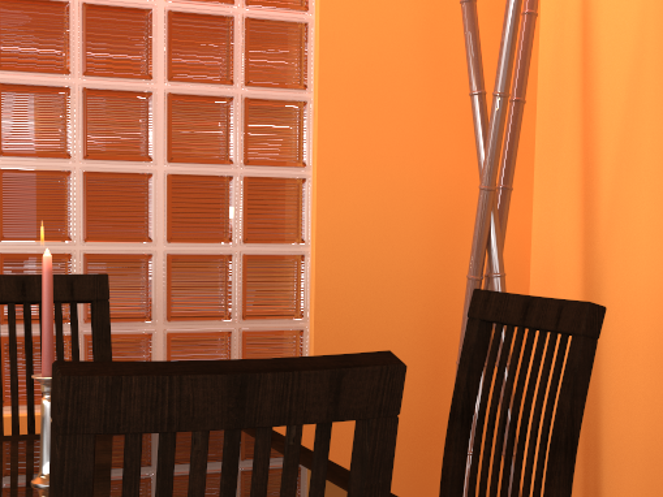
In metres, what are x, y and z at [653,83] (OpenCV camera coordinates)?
(0.68, -0.35, 2.49)

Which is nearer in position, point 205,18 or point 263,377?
point 263,377

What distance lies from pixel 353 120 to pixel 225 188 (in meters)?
0.34

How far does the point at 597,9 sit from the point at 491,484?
4.51 ft

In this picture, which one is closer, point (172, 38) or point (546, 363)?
point (546, 363)

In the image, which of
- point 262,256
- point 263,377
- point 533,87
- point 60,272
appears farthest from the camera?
point 533,87

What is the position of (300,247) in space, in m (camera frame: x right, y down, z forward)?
(-0.07, 0.00, 2.70)

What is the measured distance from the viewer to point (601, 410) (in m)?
2.63

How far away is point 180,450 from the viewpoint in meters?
1.61

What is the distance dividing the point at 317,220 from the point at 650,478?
94 cm

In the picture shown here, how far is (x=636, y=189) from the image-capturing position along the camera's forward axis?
8.31 feet

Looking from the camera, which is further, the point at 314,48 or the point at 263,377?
the point at 314,48

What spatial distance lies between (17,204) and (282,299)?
2.07 ft

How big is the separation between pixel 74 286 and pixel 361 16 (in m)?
1.07

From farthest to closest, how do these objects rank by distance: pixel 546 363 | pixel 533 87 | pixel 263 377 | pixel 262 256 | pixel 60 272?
pixel 533 87
pixel 262 256
pixel 60 272
pixel 546 363
pixel 263 377

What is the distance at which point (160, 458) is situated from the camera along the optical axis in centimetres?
88

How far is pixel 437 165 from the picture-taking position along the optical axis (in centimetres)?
281

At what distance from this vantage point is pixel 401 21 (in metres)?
2.76

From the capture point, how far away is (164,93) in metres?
2.56

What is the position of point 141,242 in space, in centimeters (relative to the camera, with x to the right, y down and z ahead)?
(-42, -1, 255)

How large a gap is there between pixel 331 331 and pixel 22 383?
0.71m

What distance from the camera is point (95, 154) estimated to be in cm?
251

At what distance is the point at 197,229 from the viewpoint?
102 inches
